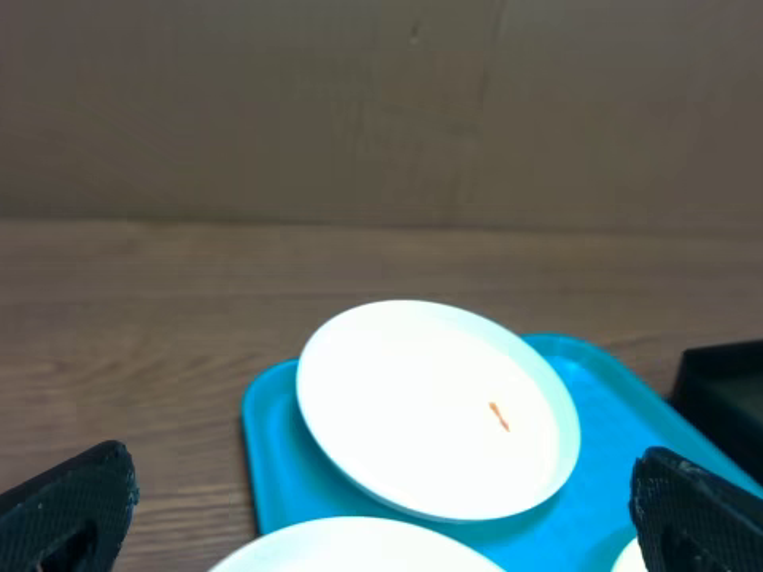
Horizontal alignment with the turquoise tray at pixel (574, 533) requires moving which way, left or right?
Right for the turquoise tray.

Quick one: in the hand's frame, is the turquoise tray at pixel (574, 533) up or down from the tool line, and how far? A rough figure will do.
The gripper should go 18 cm down.

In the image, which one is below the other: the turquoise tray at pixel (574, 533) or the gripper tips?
In the image, the turquoise tray at pixel (574, 533) is below the gripper tips.

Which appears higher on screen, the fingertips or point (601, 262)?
In the picture, point (601, 262) appears higher than the fingertips.

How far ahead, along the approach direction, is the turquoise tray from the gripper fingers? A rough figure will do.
Approx. 13 cm.

